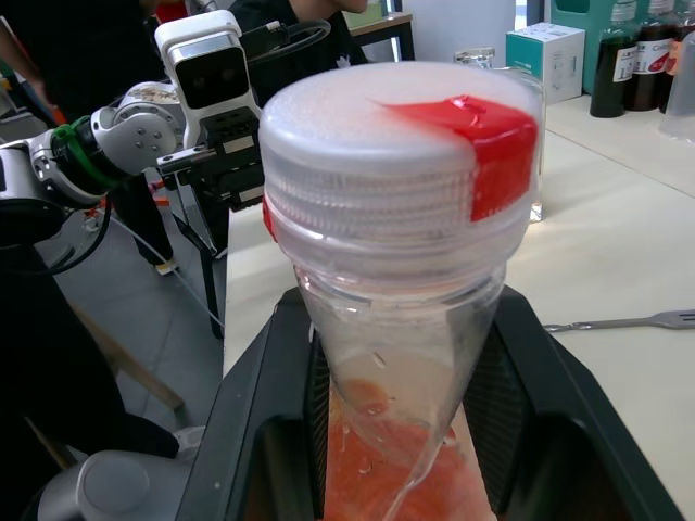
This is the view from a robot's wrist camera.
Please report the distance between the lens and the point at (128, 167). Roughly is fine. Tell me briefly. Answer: 34cm, roughly.
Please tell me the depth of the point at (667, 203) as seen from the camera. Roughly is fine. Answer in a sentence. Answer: I'd say 35cm.
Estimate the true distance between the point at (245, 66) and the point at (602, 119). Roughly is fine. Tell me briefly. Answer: About 46cm apart.
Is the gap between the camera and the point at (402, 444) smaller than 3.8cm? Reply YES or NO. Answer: NO
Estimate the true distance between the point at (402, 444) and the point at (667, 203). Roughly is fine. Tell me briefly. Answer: About 38cm, straight-line.
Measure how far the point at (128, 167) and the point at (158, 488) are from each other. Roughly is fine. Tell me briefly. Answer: approx 28cm
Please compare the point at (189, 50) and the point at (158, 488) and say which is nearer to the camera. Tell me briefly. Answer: Should be the point at (189, 50).
